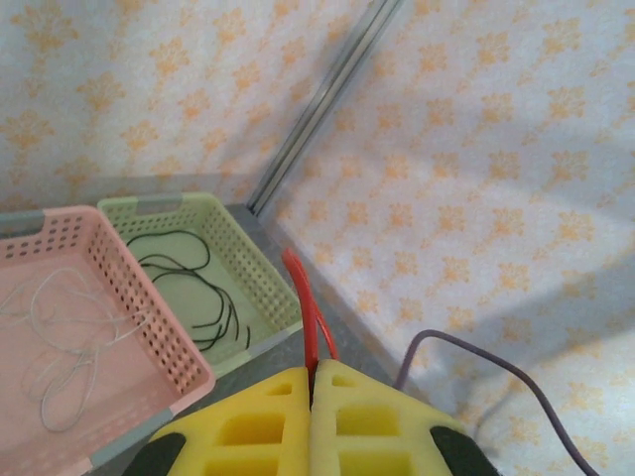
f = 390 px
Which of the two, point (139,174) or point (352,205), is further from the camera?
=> point (352,205)
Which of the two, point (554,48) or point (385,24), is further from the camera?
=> point (385,24)
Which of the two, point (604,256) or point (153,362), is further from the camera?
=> point (604,256)
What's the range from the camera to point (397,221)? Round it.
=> approx. 76 cm
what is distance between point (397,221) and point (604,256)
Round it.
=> approx. 33 cm
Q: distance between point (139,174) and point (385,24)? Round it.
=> approx. 50 cm
